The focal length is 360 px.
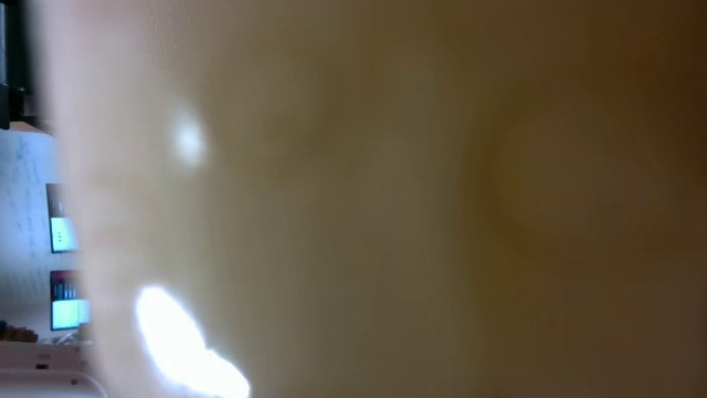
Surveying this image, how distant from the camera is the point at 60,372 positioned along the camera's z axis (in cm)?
28.5

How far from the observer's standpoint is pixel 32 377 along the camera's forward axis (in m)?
0.278
